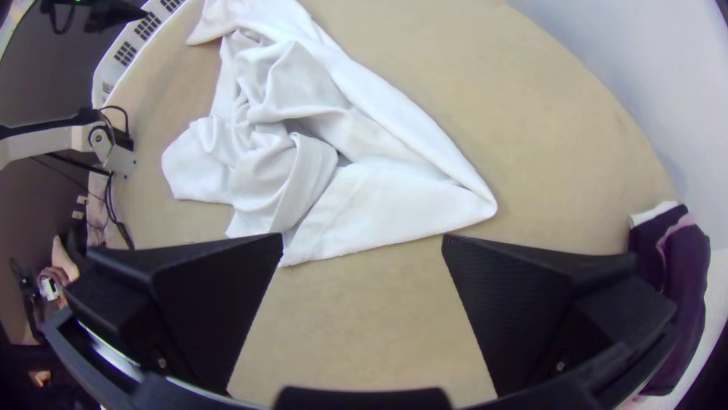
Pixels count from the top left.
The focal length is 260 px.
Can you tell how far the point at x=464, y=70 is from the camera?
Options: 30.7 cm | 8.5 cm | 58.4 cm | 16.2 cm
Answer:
30.7 cm
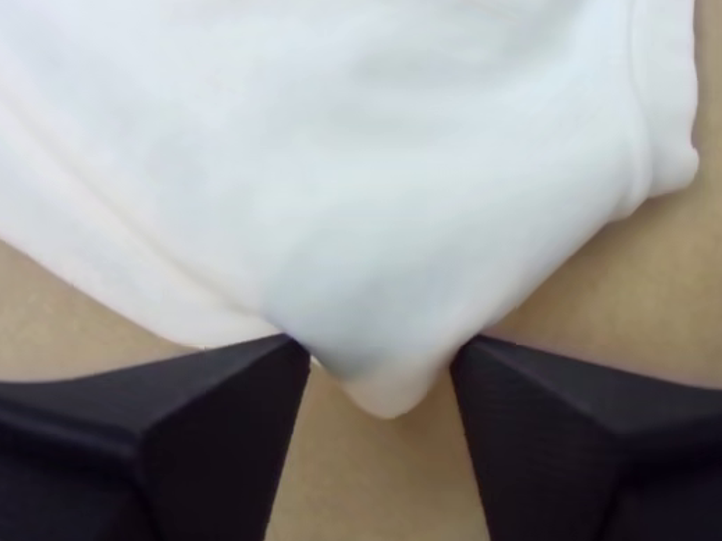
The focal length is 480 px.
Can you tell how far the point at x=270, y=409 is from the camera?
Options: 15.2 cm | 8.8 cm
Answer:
8.8 cm
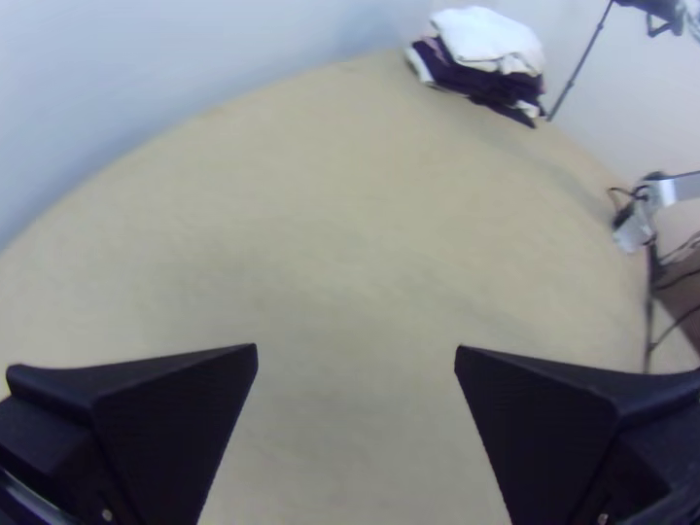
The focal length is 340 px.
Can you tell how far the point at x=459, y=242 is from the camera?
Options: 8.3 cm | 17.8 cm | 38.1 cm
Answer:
38.1 cm
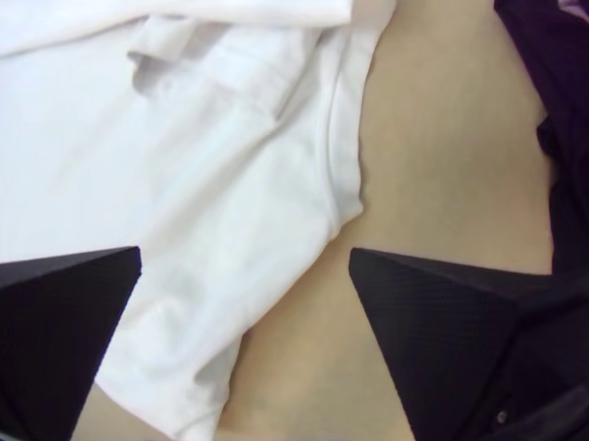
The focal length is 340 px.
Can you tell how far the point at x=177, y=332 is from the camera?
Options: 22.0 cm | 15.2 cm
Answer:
22.0 cm
